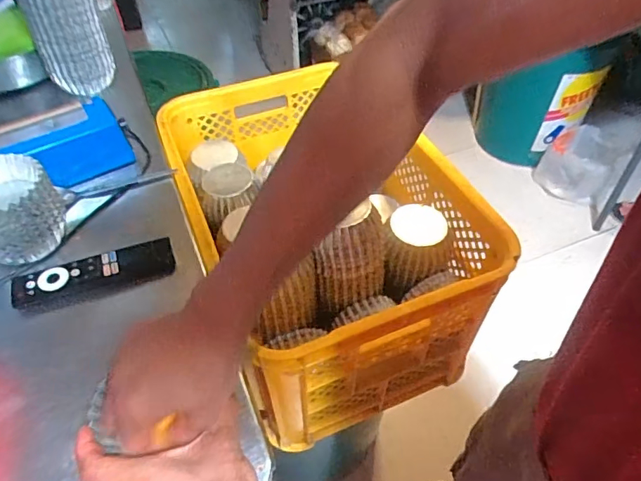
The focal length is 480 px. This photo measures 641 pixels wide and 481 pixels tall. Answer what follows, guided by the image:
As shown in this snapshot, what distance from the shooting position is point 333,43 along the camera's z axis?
2.10 m

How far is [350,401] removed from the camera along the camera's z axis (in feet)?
2.16

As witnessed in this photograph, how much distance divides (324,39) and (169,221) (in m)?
1.76

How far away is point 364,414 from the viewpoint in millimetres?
701

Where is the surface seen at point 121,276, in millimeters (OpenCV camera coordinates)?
(-219, 39, 525)

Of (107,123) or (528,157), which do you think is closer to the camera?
(107,123)

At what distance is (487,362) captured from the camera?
1187mm

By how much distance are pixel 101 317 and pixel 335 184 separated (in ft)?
1.03

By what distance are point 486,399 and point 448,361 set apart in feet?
1.85

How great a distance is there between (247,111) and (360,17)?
1661mm

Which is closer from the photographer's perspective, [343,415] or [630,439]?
[630,439]

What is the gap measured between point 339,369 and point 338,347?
0.265 ft

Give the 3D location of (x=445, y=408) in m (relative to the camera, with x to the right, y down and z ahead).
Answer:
(0.310, 0.417, 1.183)

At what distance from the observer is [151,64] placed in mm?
1401

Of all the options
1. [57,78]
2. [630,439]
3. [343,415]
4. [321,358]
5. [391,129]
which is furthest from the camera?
[57,78]

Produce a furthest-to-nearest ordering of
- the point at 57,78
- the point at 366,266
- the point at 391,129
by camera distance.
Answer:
the point at 57,78, the point at 366,266, the point at 391,129

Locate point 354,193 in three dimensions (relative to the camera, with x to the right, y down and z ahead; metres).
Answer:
(0.024, -0.033, 0.337)

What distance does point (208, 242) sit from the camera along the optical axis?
585 mm

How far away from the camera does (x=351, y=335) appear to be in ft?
1.61

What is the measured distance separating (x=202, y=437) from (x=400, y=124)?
10.67 inches

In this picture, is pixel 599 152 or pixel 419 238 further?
pixel 599 152

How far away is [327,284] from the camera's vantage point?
606mm

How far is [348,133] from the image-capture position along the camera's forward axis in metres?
0.32
